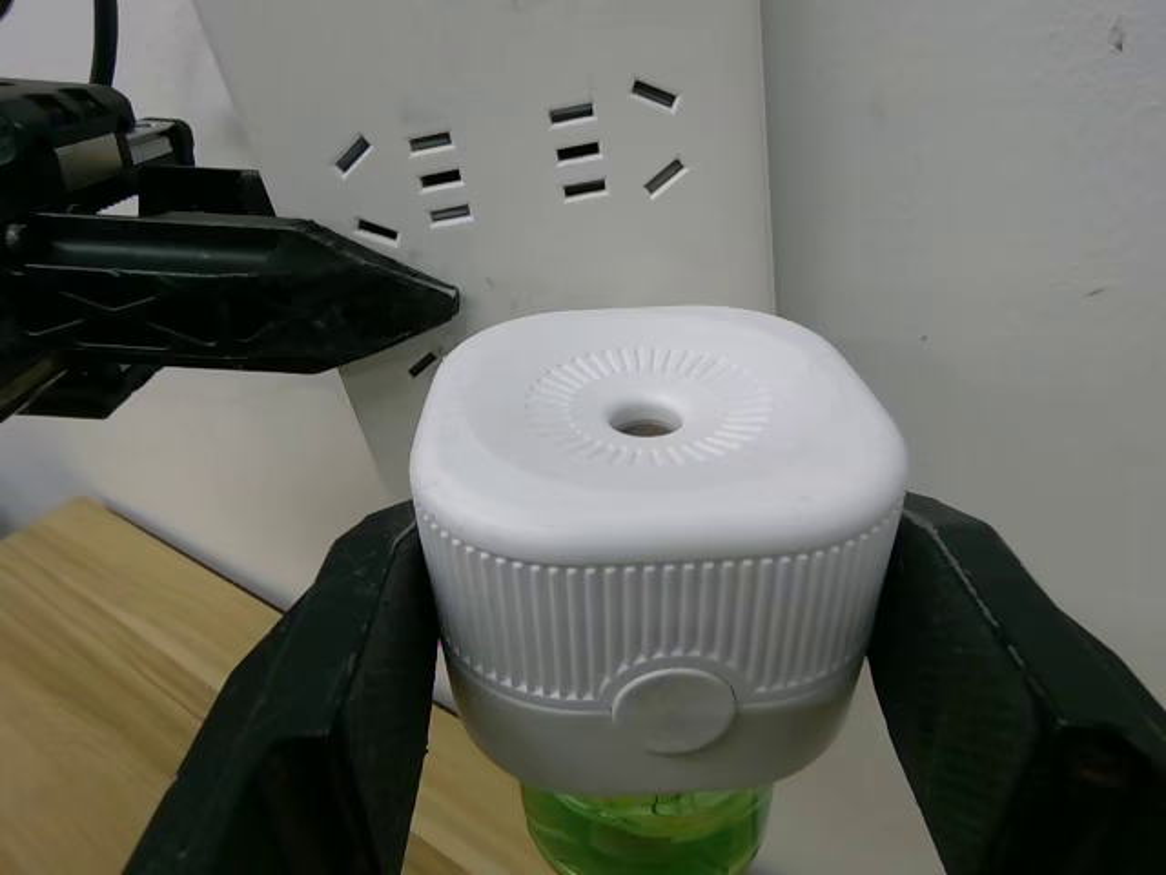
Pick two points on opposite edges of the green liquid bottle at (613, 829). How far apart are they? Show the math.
Real size: about 3.6 cm
Endpoints: (527, 829), (762, 831)
Apparent size = sqrt((762 - 527)^2 + (831 - 829)^2) = 235 px
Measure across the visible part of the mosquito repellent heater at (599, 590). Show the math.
Real size: about 4.9 cm
Endpoints: (434, 590), (880, 590)
Apparent size = 880 - 434 = 446 px
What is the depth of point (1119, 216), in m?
0.144
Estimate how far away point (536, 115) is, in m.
0.122
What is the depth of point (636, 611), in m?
0.070
